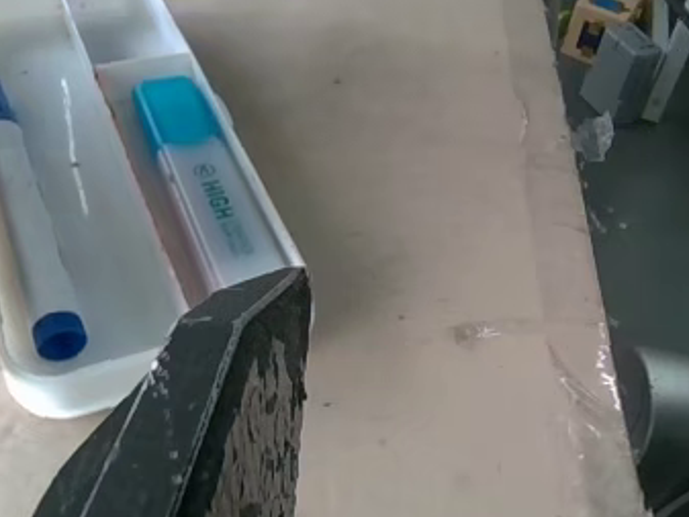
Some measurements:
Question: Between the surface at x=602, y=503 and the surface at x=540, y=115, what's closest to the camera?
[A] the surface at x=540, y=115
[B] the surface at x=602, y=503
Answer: [B]

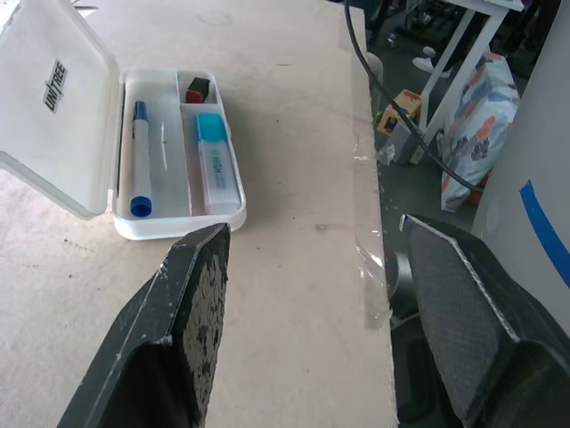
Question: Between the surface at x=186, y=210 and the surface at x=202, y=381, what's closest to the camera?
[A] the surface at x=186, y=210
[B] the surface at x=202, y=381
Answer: [B]

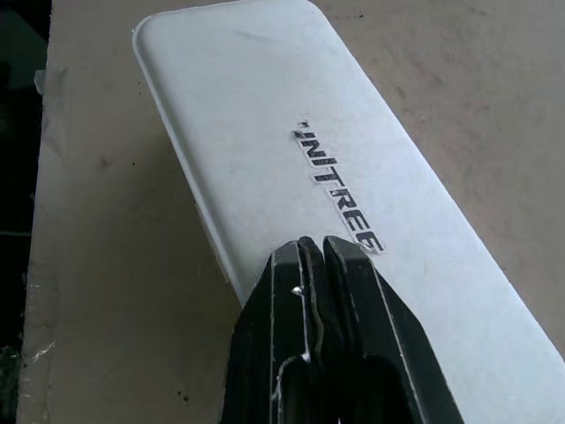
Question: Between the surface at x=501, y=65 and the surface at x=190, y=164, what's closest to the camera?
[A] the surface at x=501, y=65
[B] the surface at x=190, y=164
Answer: [B]

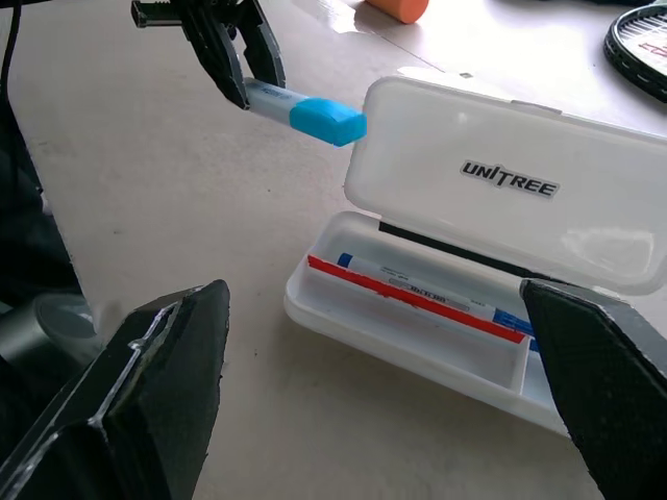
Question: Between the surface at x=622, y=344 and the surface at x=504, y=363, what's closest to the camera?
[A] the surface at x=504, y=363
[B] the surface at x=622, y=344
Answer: [B]

